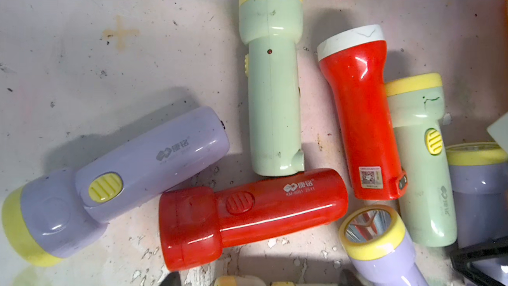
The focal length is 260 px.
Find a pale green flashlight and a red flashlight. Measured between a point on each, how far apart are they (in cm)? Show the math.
Pale green flashlight: at (271, 14), depth ≈ 16.8 cm
Red flashlight: at (207, 220), depth ≈ 15.5 cm
Offset across the image ≈ 12.5 cm
Depth offset = 16.8 − 15.5 = 1.3 cm
Straight-line distance = √(offset across the image² + depth offset²) = √(12.5² + 1.3²) = 12.6 cm
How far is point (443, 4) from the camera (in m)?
0.251
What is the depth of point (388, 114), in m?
0.194
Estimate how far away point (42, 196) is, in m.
0.137
